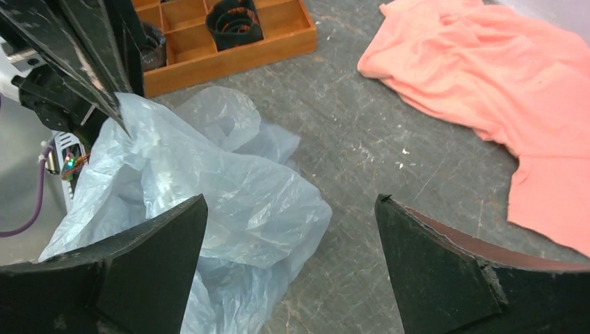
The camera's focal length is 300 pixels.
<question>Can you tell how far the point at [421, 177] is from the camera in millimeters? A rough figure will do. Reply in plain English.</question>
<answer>The point at [421, 177] appears at a camera distance of 429 mm.</answer>
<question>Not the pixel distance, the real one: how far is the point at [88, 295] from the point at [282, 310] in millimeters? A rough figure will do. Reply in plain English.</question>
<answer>The distance from the point at [88, 295] to the point at [282, 310] is 337 mm.</answer>
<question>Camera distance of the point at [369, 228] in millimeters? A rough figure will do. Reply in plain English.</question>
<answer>Relative to the camera, the point at [369, 228] sits at a depth of 403 mm.</answer>
